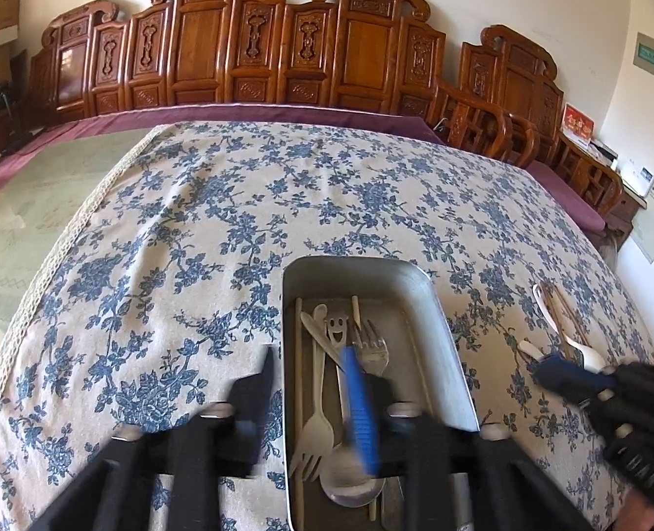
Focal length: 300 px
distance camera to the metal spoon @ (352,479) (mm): 151
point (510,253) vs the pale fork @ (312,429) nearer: pale fork @ (312,429)
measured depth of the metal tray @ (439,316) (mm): 221
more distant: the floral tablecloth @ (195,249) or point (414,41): point (414,41)
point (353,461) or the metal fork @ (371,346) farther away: metal fork @ (371,346)
